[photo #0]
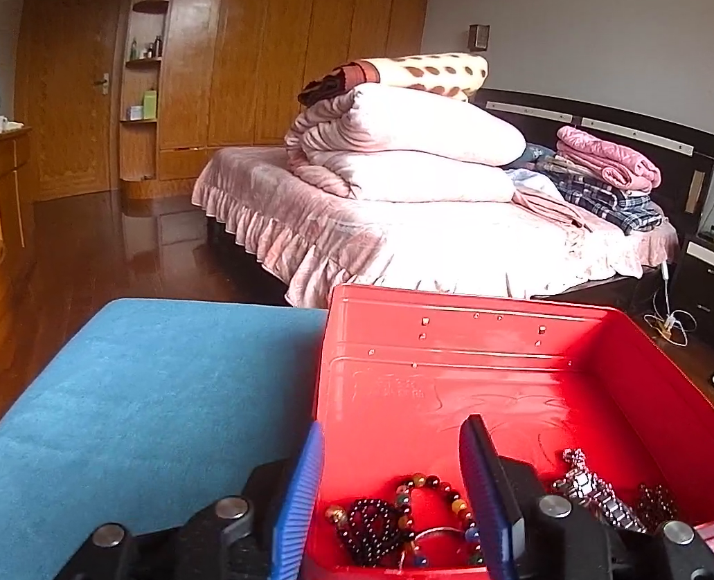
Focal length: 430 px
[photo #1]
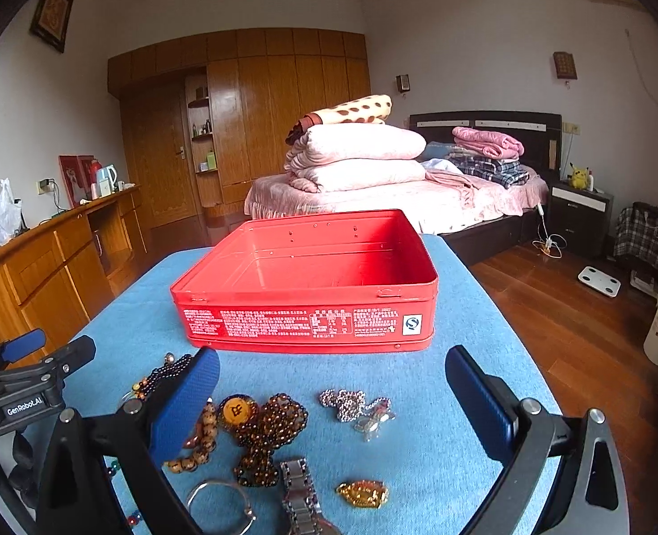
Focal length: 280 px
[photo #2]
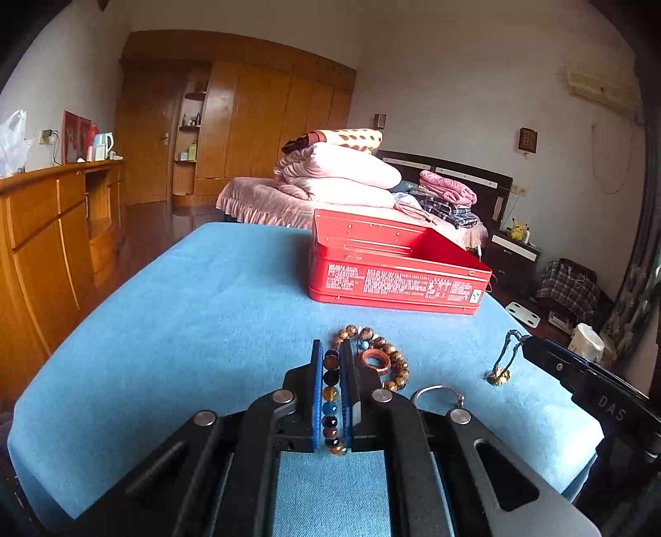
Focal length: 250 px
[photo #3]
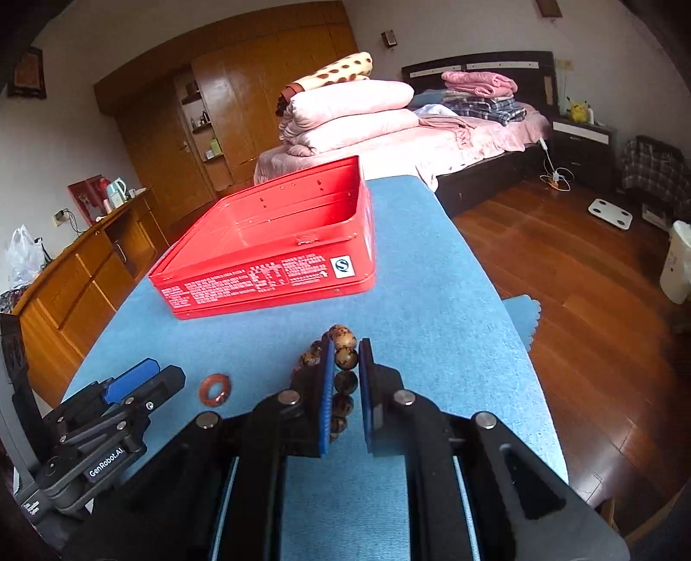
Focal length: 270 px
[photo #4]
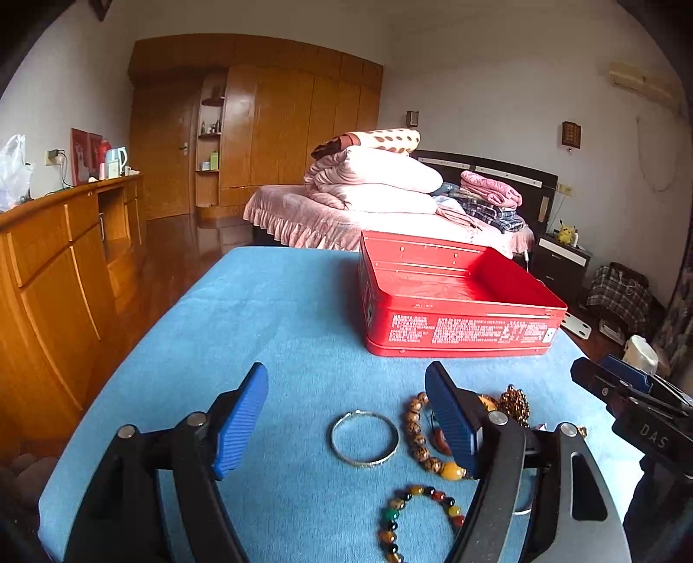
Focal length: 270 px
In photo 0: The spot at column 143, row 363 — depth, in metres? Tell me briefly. Depth: 0.312 metres.
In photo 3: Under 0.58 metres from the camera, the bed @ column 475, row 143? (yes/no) No
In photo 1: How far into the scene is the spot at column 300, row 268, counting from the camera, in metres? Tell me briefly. 0.406 metres or so.
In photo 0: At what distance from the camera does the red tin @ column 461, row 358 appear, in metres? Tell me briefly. 0.343 metres, roughly.
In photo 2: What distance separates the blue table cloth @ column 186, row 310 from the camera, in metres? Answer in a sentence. It's 0.235 metres away.
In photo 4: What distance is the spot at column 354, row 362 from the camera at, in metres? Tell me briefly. Estimated at 0.245 metres.
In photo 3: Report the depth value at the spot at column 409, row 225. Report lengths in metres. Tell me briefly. 0.300 metres from the camera.
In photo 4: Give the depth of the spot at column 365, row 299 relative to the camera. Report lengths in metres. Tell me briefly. 0.300 metres.
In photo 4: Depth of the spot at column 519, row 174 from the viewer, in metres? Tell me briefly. Close to 2.006 metres.
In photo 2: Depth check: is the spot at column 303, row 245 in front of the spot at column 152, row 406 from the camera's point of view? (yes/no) No
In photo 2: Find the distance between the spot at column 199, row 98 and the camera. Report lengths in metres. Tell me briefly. 2.420 metres.
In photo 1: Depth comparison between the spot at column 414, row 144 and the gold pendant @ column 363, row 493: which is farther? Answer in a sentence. The more distant is the spot at column 414, row 144.
